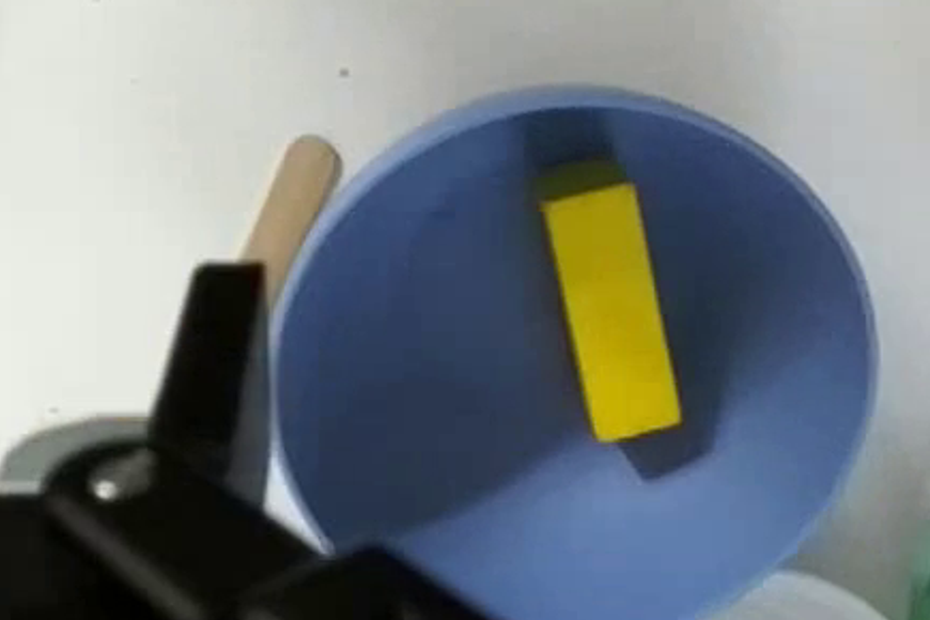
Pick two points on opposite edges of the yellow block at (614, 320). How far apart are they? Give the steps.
True size ≈ 8.6 cm
Endpoints: (578, 164), (641, 437)
Apparent size = sqrt((641 - 578)^2 + (437 - 164)^2) = 280 px
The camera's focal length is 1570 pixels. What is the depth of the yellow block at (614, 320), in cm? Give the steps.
Distance = focal length * true size / apparent size = 1570 * 8.6 / 280 = 48.2 cm
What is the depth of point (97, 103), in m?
0.473
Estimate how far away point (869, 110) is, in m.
0.488
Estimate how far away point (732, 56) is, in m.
0.481
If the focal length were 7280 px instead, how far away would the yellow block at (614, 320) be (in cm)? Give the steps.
Distance = focal length * true size / apparent size = 7280 * 8.6 / 280 = 223.6 cm
